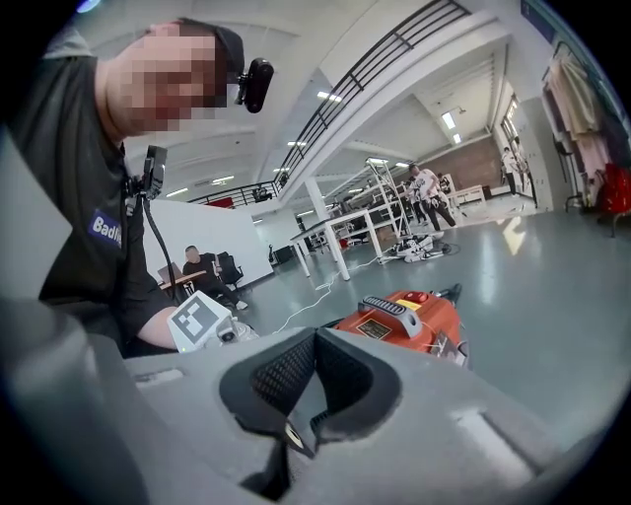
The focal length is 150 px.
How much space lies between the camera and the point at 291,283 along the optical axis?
2.602 meters

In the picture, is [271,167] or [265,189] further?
[271,167]

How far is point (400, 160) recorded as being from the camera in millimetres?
4877

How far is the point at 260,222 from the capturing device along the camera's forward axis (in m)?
6.355

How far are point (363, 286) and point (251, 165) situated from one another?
807.2 cm

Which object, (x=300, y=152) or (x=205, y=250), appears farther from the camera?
(x=300, y=152)

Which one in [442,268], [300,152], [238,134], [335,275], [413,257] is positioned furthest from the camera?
[238,134]

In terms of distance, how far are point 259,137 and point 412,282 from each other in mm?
7142

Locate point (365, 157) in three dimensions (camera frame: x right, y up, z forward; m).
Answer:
(1.583, 3.110, 4.257)

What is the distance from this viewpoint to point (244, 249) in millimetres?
3886

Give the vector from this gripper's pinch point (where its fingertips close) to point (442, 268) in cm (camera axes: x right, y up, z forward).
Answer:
(104.3, -8.1, 90.9)

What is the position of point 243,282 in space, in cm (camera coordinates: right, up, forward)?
(-197.7, -80.5, 372.7)

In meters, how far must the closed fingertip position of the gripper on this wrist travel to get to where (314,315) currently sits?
1.195

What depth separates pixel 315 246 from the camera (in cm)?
808.3

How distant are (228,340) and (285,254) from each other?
6766mm

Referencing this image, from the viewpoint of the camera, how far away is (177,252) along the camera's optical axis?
9.271 feet

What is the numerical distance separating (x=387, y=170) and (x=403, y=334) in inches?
139.97

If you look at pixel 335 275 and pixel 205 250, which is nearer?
pixel 335 275

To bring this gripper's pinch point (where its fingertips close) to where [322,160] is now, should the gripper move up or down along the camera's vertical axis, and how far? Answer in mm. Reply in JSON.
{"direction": "up", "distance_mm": 2306}

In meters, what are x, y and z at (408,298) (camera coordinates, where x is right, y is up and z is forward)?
(0.211, -0.105, 0.304)

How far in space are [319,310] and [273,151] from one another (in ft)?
24.111

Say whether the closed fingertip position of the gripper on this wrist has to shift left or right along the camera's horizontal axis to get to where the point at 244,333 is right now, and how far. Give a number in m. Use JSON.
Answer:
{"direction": "left", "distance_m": 0.109}

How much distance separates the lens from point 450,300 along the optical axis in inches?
24.92

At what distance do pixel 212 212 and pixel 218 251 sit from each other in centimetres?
108.5

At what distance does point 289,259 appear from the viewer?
22.499 feet

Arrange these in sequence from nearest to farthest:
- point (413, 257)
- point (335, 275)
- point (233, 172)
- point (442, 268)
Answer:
point (442, 268), point (413, 257), point (335, 275), point (233, 172)

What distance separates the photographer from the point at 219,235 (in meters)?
3.539
